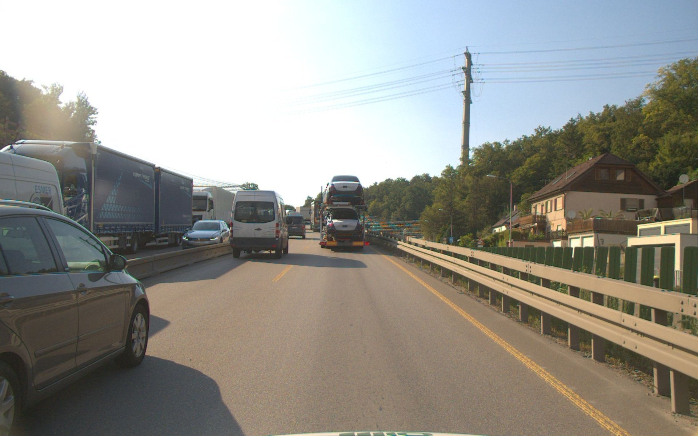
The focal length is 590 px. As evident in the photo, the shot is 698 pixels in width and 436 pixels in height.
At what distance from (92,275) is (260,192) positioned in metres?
17.8

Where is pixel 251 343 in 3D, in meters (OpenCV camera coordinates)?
(-1.28, 1.53, 7.28)

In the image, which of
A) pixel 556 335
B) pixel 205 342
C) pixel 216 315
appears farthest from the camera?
pixel 216 315

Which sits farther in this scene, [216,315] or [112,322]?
[216,315]

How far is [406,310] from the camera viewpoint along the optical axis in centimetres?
1006

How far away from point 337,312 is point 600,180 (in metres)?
55.0

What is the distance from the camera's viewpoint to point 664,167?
71.4 m

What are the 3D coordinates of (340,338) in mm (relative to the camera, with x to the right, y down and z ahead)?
(-190, 1532, 7609)

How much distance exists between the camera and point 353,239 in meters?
31.2

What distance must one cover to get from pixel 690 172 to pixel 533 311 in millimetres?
60832

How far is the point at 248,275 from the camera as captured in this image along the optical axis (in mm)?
15992

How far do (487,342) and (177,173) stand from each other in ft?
92.4

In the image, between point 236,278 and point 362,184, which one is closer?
point 236,278

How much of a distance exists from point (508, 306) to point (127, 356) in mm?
6717

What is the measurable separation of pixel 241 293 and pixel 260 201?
10.6 metres

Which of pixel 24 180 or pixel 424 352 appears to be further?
pixel 24 180

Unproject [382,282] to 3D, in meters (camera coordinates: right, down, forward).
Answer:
(0.70, 1.61, 14.56)

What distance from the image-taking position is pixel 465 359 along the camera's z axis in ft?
21.2

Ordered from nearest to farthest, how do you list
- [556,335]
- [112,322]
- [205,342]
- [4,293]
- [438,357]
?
[4,293], [112,322], [438,357], [205,342], [556,335]

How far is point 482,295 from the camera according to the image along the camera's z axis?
12238mm

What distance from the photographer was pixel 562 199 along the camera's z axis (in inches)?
2347

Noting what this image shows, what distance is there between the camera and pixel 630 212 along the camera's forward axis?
58.2m

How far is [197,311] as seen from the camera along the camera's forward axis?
9.80 metres
